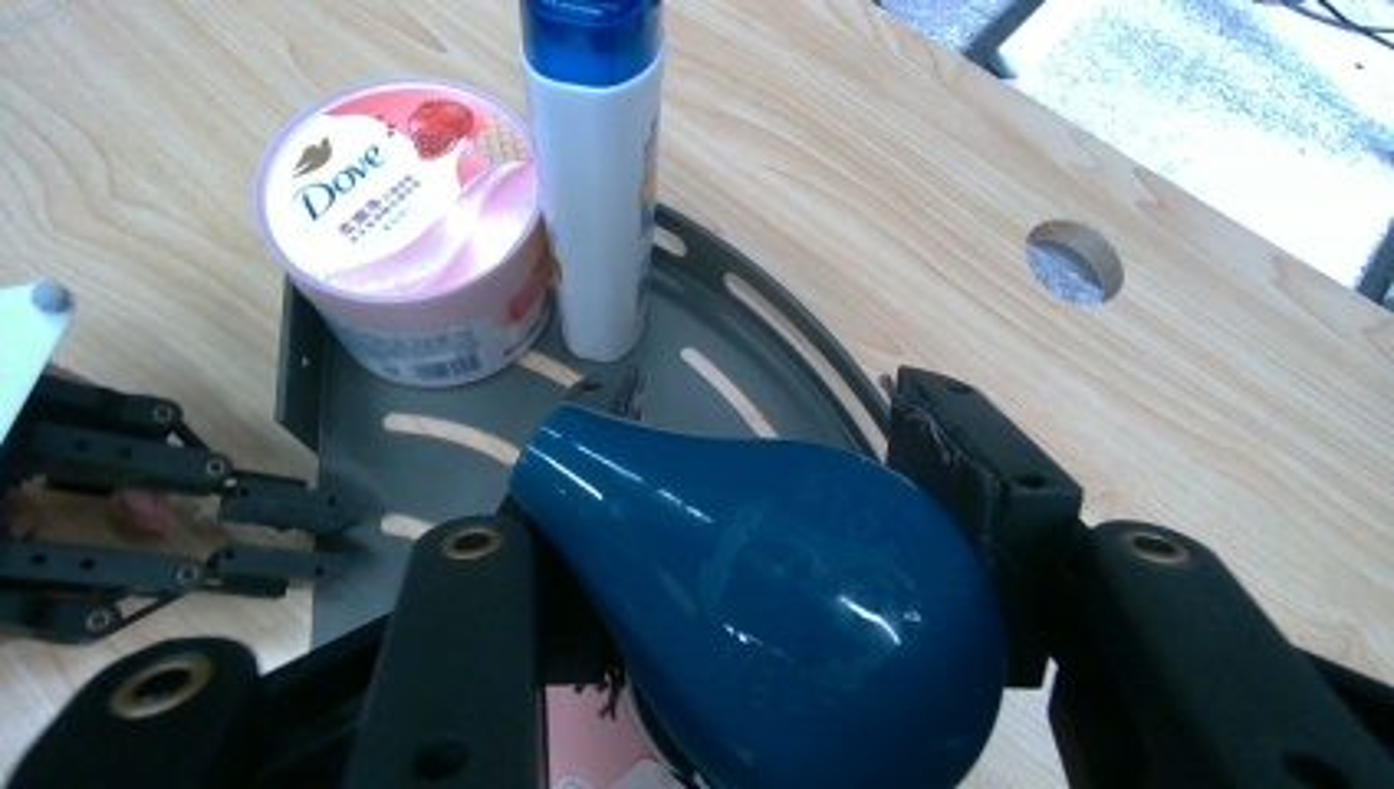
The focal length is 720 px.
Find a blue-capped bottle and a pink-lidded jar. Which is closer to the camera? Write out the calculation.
Blue-capped bottle: pixel (593, 41), depth: about 15.5 cm
Pink-lidded jar: pixel (399, 218), depth: about 23.6 cm
Depths: 15.5 < 23.6
Closer: blue-capped bottle
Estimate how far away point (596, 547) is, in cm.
8.1
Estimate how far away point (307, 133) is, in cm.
24.7
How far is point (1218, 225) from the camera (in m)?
0.370
